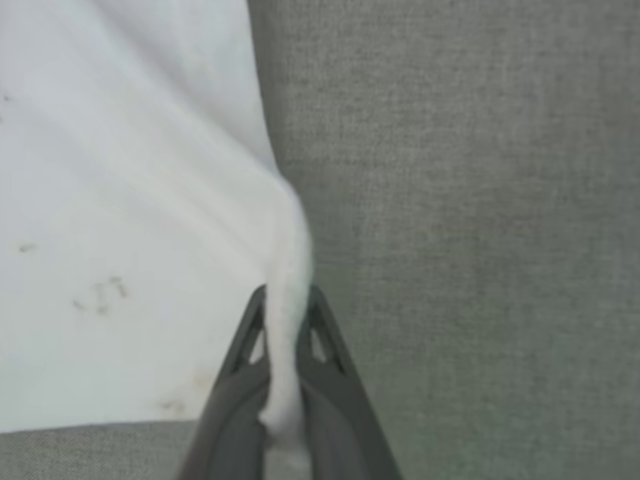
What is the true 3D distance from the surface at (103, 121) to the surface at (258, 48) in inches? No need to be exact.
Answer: 2 in
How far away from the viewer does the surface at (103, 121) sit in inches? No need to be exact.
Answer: 5 in
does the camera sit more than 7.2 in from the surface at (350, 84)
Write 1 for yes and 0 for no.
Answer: 0
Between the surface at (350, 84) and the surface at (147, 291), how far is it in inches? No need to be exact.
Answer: 3 in
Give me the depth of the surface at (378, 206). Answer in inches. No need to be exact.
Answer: 5 in
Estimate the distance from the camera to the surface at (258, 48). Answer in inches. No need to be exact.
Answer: 5 in
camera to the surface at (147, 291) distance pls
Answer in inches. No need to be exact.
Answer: 5 in
